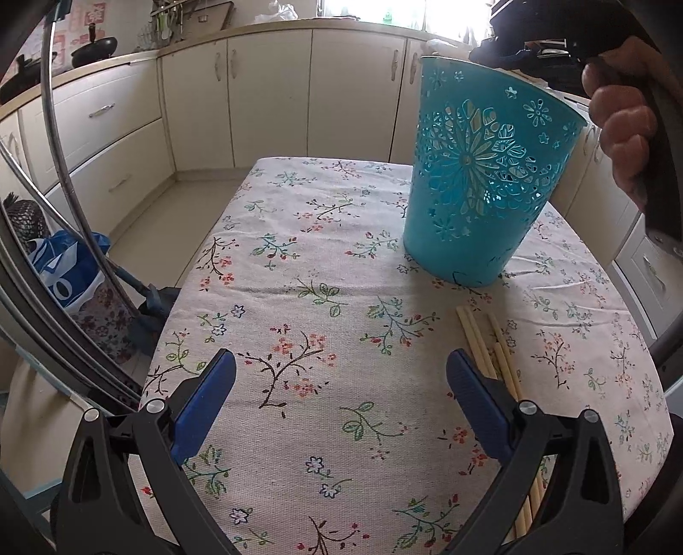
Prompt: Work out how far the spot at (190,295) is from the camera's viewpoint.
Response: 6.6 inches

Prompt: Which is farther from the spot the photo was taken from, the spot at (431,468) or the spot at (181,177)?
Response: the spot at (181,177)

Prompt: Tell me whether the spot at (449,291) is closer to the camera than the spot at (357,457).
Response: no

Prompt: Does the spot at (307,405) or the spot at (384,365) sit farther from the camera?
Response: the spot at (384,365)

